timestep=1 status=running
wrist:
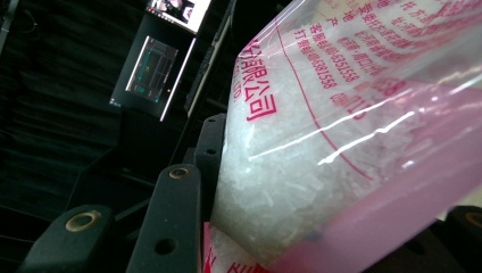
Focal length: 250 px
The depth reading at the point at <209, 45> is 162 cm.
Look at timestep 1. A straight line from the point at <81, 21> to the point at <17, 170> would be 120 cm long.
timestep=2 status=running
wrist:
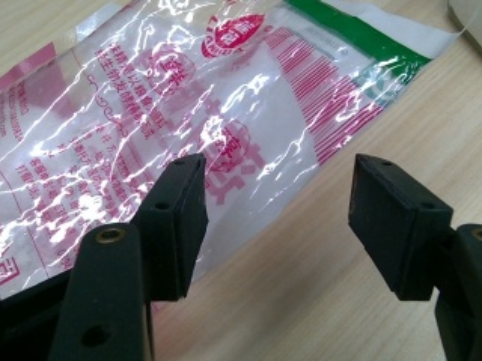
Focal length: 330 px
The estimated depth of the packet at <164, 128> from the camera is 13 cm.
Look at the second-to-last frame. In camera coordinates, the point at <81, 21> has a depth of 169 cm.
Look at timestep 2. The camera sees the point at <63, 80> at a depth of 14 cm.
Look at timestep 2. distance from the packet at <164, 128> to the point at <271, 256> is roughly 7 cm
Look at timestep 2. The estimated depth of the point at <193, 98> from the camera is 13 cm.
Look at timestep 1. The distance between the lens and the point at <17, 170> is 183 cm.
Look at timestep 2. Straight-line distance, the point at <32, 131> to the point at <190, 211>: 9 cm.
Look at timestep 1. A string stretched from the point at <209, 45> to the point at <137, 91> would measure 55 cm.
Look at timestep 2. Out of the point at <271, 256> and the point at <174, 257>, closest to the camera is the point at <174, 257>.
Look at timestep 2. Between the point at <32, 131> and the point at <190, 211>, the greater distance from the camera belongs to the point at <32, 131>.
